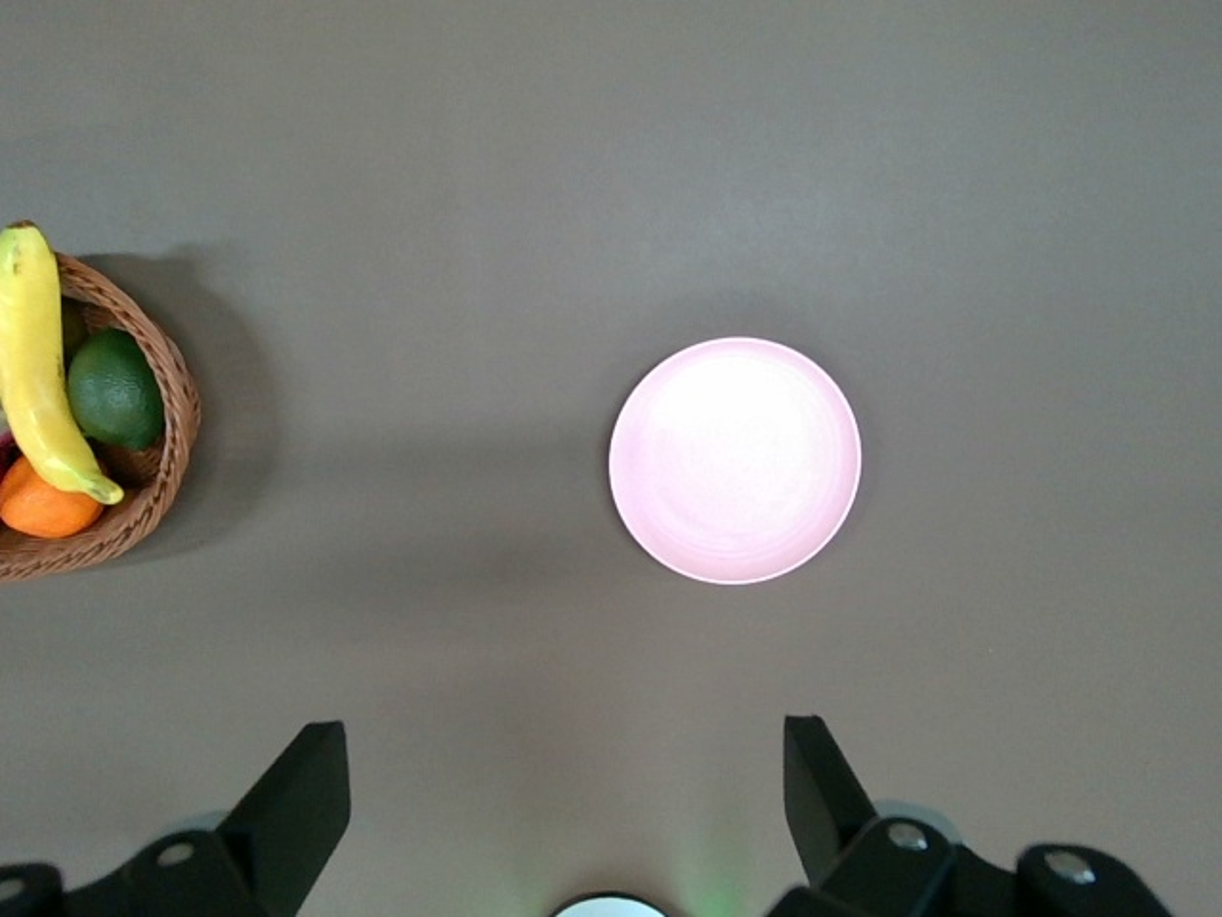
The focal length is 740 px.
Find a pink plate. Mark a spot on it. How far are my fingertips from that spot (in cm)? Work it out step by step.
Where the fingertips would meet: pixel (566, 730), depth ≈ 16.4 cm
Pink plate: pixel (736, 444), depth ≈ 59.7 cm
Ahead = object depth - fingertip depth = 59.7 - 16.4 = 43.3 cm
Right of the fingertips ≈ 10.8 cm
Down from the fingertips ≈ -7.4 cm
Distance = √(ahead² + right² + down²) = √(43.3² + 10.8² + (-7.4)²) = 45.2 cm
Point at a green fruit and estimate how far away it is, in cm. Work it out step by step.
Pixel: (117, 405)
Edge pixels: (86, 340), (139, 448)
Span in pixels = √((139 - 86)² + (448 - 340)²) = 120 px
True span ≈ 8.6 cm
Distance = focal length · true span / span in pixels = 740 · 8.6 / 120 = 53.0 cm
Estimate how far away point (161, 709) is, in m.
0.659
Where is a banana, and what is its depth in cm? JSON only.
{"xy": [48, 438], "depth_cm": 51.6}
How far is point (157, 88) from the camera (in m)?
0.558
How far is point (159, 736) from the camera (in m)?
0.664
